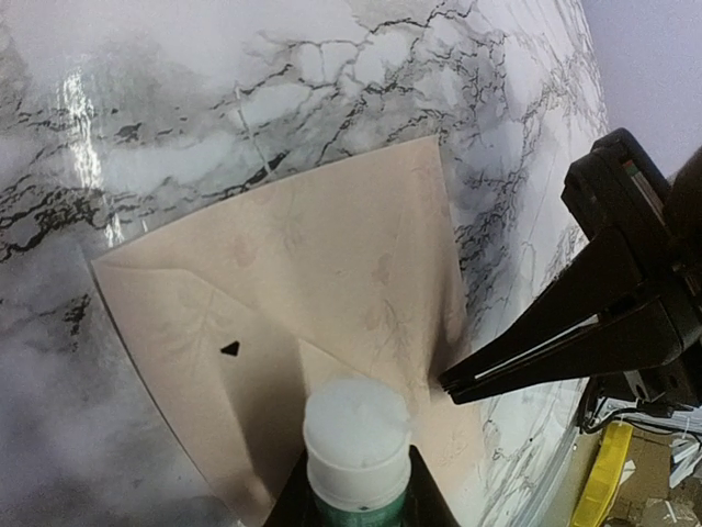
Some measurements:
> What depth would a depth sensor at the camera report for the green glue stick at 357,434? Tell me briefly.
About 52 mm from the camera.
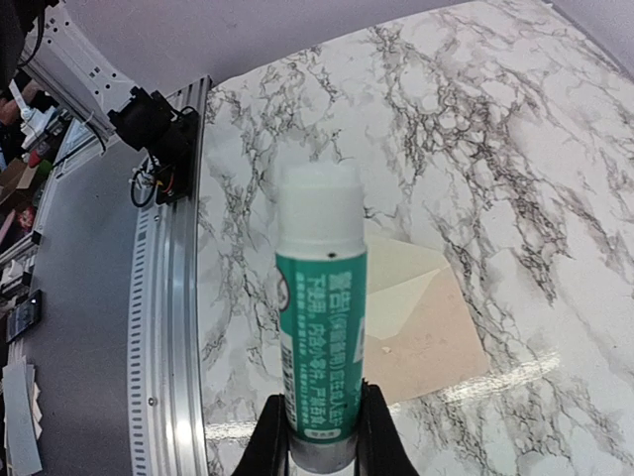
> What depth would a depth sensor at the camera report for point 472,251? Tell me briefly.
About 320 mm from the camera.
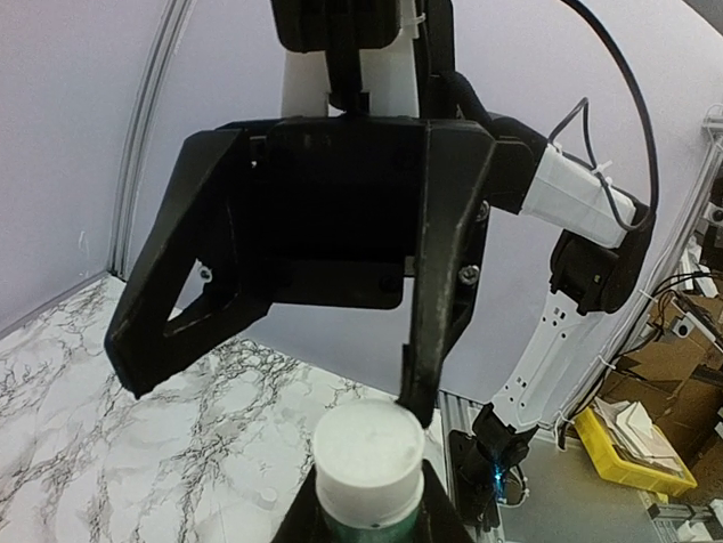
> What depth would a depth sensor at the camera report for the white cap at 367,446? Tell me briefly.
About 54 mm from the camera.
